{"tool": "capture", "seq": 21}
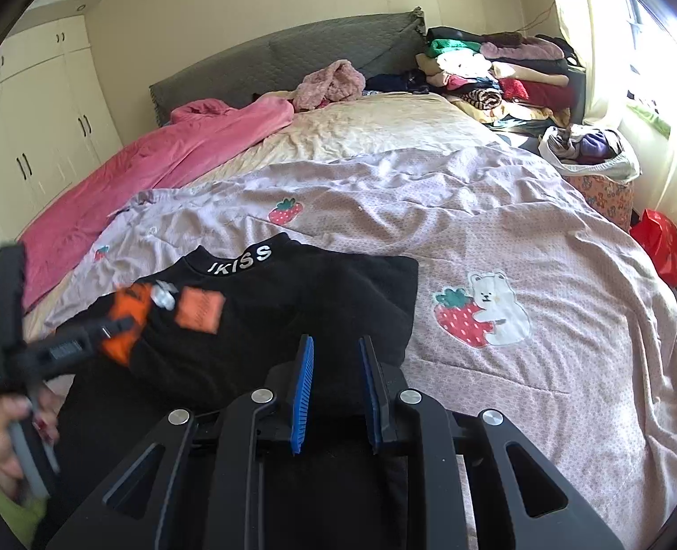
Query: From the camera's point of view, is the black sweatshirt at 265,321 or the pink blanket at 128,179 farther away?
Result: pink blanket
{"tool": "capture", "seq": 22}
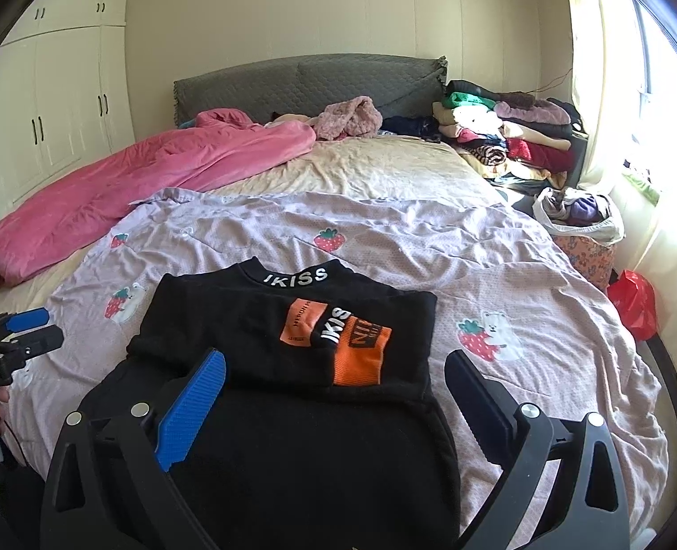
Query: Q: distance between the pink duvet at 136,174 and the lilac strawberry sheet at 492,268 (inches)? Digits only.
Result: 42.3
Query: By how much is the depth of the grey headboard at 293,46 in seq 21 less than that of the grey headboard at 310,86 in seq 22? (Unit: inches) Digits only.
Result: 10.3
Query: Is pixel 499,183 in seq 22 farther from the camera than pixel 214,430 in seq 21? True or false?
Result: True
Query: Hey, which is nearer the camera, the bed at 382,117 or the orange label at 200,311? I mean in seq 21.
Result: orange label
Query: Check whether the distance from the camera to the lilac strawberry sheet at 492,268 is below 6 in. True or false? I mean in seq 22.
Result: False
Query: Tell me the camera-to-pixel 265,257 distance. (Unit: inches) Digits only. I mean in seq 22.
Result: 18.0
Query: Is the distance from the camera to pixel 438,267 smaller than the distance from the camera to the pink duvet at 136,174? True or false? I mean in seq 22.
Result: True
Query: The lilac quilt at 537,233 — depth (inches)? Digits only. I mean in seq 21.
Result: 10.5
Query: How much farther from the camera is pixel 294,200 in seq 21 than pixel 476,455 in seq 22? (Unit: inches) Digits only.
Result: 9.5
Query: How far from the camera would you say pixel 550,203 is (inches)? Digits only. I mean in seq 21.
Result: 10.4
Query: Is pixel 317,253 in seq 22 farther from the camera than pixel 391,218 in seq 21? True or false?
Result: True
